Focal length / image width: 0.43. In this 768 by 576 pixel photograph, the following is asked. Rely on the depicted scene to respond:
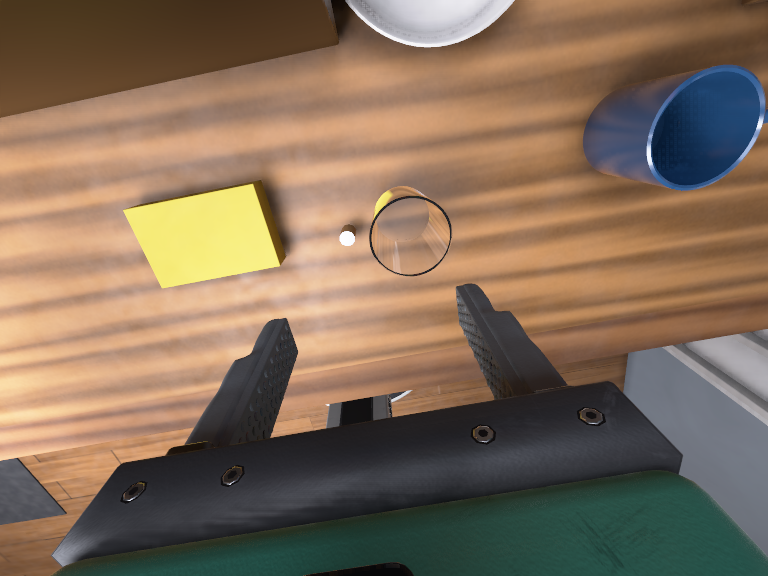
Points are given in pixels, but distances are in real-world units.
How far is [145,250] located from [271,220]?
0.129 metres

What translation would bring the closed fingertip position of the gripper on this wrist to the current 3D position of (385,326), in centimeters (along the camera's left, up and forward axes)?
(-0.6, -3.3, 26.6)

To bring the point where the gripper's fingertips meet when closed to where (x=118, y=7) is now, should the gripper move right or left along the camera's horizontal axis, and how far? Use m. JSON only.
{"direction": "left", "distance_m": 0.120}

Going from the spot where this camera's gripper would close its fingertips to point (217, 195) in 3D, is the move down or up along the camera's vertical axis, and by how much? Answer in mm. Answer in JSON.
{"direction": "up", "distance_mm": 103}

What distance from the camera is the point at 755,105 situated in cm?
25.8

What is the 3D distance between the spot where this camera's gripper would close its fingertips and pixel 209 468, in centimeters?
10.0

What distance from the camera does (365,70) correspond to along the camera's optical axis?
1.043ft

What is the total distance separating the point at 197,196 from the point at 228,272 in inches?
3.13

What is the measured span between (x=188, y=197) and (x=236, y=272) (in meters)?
0.084

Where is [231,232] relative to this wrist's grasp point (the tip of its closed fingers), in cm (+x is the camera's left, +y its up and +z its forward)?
(14.8, 7.0, 18.3)

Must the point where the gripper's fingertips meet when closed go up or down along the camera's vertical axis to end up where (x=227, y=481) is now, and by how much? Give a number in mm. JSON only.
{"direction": "down", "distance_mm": 23}

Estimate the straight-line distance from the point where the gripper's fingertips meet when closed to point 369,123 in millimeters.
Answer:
245

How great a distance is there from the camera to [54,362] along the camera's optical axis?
0.434 meters

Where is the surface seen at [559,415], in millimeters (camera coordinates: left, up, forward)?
(-34, -25, 68)

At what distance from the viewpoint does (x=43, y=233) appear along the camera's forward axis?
0.368m

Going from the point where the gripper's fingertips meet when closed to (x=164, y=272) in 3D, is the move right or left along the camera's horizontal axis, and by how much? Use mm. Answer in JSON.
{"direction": "left", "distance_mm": 224}

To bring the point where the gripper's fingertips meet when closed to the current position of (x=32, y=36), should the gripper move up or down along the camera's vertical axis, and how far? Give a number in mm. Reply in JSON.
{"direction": "up", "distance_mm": 141}

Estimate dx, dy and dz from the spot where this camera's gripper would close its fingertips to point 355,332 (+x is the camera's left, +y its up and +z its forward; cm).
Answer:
(3.1, -4.0, 26.8)

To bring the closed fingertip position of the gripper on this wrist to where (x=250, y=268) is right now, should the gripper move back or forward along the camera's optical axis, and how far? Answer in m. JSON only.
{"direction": "forward", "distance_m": 0.199}

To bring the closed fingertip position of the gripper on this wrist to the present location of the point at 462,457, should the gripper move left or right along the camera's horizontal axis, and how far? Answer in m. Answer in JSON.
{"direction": "right", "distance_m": 0.019}
